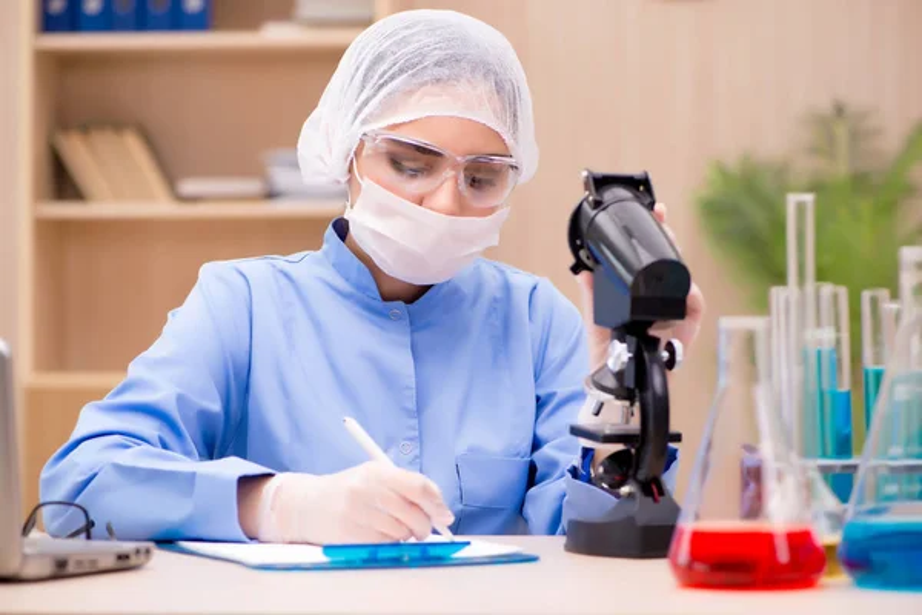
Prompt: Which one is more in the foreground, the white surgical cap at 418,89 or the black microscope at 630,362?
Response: the black microscope

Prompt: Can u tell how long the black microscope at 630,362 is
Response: 0.32 m

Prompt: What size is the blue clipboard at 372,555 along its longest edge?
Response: 0.30 m

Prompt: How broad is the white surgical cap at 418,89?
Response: 0.23 m

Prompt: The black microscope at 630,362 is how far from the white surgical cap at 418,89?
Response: 0.59 m

